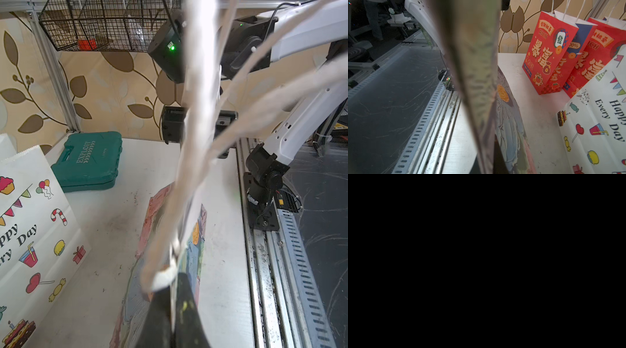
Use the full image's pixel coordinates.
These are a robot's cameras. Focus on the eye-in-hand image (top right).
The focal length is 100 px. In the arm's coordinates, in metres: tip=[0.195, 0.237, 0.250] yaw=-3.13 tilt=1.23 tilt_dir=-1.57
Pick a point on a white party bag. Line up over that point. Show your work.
White party bag: pixel (596, 120)
Going straight down, the gripper lands at: (487, 170)
Error right in the image ≈ 0.234 m
Error up in the image ≈ 0.067 m
Image right, in the arm's axes = (cos(yaw), sin(yaw)) = (cos(-3.13), sin(-3.13)) = (-1.000, -0.012)
Image up, in the arm's axes = (-sin(yaw), cos(yaw)) = (0.012, -1.000)
Move = error right * image right + error up * image up = 0.234 * (-1.000, -0.012) + 0.067 * (0.012, -1.000) = (-0.233, -0.070) m
Target = tip + move = (0.195, 0.237) + (-0.233, -0.070) = (-0.038, 0.167) m
Distance to move = sqrt((-0.233)^2 + (-0.070)^2) = 0.243 m
Lined up before moving (within 0.02 m)? 0.243 >= 0.02, so no
